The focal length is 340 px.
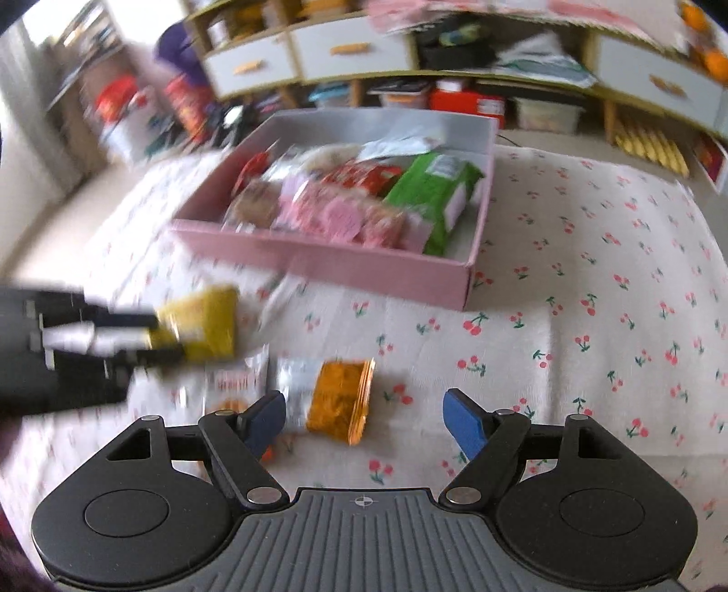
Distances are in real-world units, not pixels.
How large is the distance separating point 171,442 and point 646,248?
1.044 ft

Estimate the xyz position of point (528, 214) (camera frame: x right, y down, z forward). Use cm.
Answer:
(13.2, -8.0, 24.3)

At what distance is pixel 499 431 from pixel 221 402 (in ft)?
0.56

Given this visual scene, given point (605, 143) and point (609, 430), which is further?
point (605, 143)

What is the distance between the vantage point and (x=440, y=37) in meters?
0.66

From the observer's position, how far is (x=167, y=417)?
0.20m

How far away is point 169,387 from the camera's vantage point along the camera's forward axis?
210 mm

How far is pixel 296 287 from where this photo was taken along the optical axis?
0.788ft

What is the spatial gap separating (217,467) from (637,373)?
0.723 ft

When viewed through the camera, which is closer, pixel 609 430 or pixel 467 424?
pixel 467 424

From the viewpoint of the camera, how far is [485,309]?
0.671 ft

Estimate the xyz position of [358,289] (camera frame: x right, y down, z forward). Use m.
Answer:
(-0.005, -0.017, 0.228)

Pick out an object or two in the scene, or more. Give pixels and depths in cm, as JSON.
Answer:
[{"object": "small orange-and-silver packet", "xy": [330, 394], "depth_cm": 18.0}]

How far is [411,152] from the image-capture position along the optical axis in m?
0.24

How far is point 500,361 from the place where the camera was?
7.22 inches

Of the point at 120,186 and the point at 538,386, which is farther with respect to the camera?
the point at 120,186

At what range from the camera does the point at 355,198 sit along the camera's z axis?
195mm

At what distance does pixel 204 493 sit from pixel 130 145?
74.83 inches
